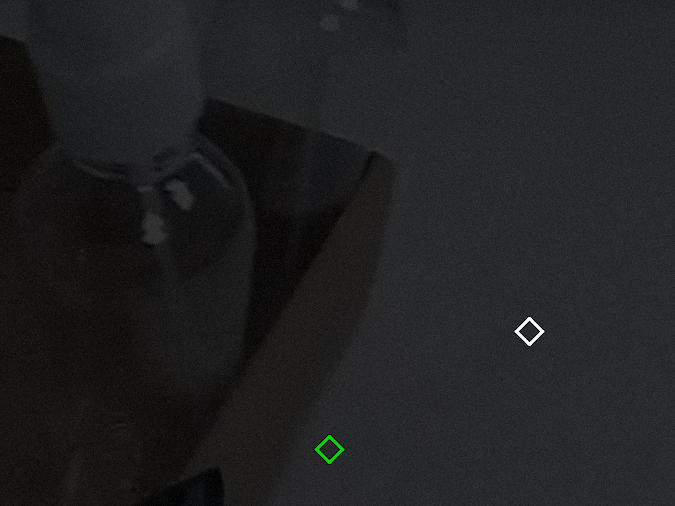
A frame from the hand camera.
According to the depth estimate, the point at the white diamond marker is 0.321 meters from the camera.
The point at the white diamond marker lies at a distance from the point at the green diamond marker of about 0.081 meters.
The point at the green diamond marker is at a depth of 0.283 meters.
